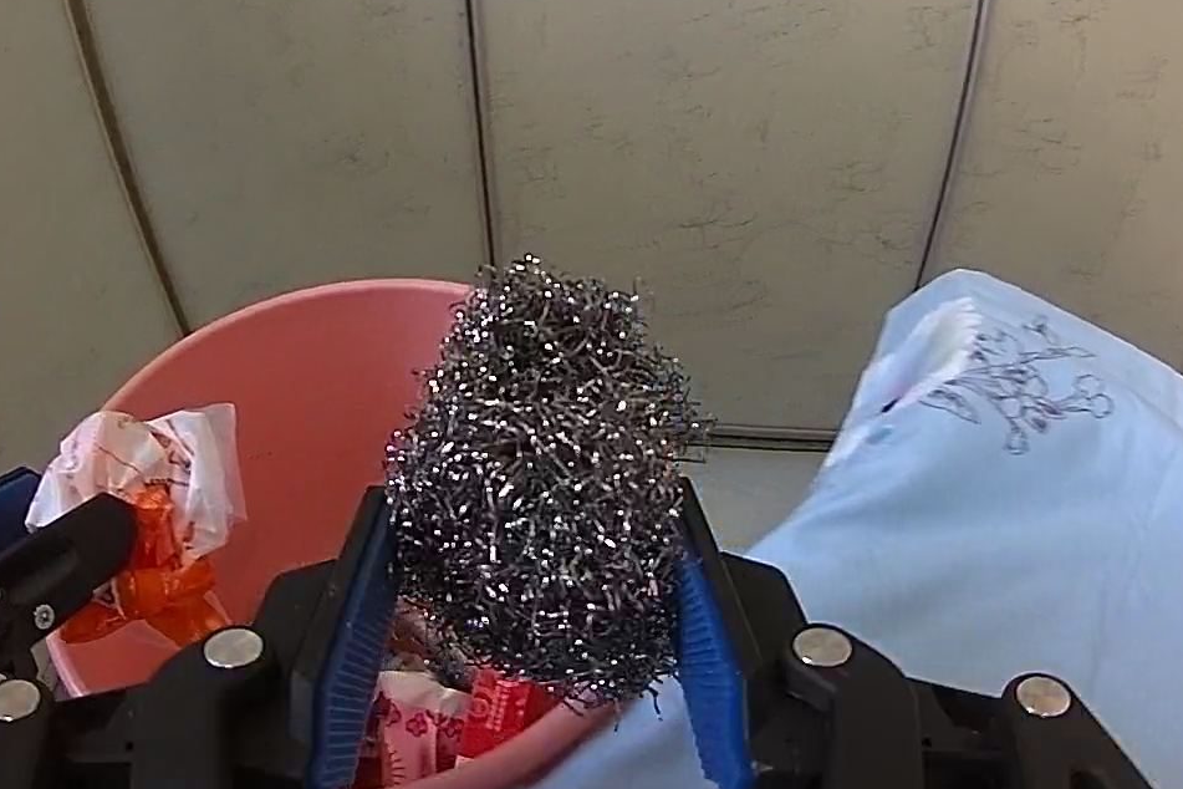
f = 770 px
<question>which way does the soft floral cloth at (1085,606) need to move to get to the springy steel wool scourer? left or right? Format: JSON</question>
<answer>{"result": "left"}</answer>
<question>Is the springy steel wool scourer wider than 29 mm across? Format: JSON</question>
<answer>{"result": true}</answer>
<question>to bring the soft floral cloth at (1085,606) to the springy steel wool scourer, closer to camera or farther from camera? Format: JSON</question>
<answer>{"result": "closer"}</answer>
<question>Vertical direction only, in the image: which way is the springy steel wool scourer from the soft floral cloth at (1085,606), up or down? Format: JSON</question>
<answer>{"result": "up"}</answer>
